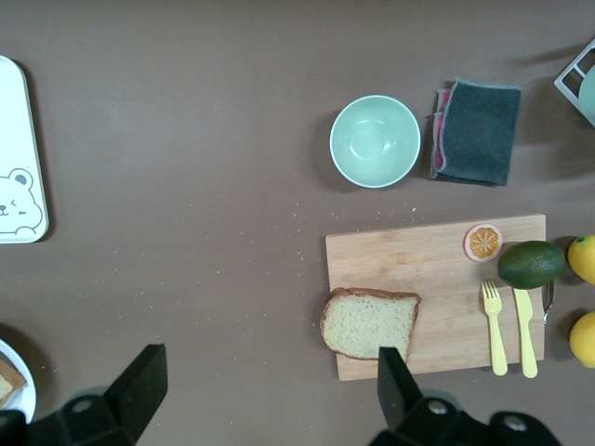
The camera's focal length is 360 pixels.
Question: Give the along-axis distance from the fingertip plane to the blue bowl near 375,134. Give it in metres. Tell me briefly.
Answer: Around 0.363 m forward.

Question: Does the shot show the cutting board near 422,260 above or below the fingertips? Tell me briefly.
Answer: The cutting board near 422,260 appears above the fingertips in the shot.

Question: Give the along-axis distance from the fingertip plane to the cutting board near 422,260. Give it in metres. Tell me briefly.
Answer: Around 0.375 m forward.

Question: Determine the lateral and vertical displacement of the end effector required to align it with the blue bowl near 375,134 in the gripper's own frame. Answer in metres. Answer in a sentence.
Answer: Shift 0.121 m right and 0.147 m up.

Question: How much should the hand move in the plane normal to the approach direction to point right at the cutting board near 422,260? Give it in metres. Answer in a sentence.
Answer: You'd move 0.200 m right and 0.039 m down.

